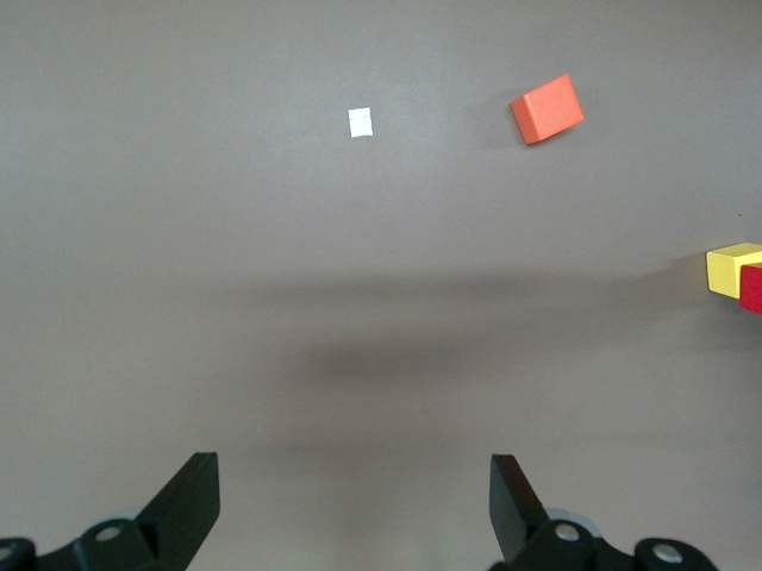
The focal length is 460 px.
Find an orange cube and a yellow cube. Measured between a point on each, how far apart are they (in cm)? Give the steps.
Orange cube: at (545, 110), depth ≈ 48.2 cm
Yellow cube: at (726, 261), depth ≈ 52.5 cm
Difference in the image plane ≈ 27.3 cm
Depth difference = 52.5 - 48.2 = 4.3 cm
Straight-line distance = √(difference in the image plane² + depth difference²) = √(27.3² + 4.3²) = 27.6 cm
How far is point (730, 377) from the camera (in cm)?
58.9
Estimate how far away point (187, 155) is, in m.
0.524
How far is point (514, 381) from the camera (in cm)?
58.6
